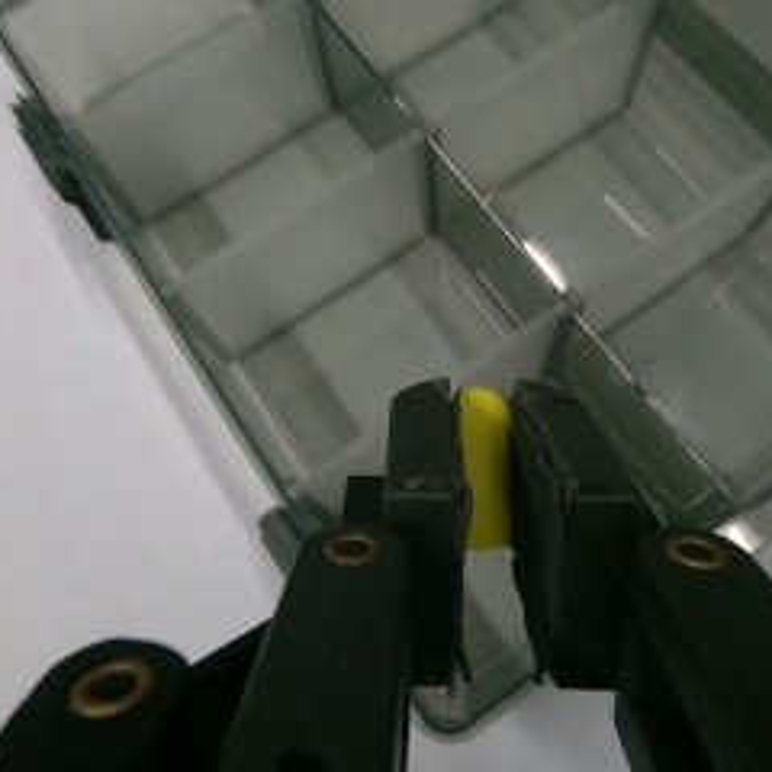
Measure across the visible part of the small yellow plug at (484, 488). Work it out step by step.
Physical size ≈ 2.2 cm
Edges: (484, 387), (484, 548)
Apparent size = 548 - 387 = 161 px
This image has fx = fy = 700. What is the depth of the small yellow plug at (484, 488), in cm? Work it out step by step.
Depth = focal length * physical size / apparent size = 700 * 2.2 / 161 = 9.6 cm
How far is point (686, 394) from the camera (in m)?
0.17
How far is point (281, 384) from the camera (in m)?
0.17
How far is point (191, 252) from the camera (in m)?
0.19
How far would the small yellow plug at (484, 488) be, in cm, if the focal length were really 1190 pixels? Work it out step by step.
Depth = focal length * physical size / apparent size = 1190 * 2.2 / 161 = 16.3 cm
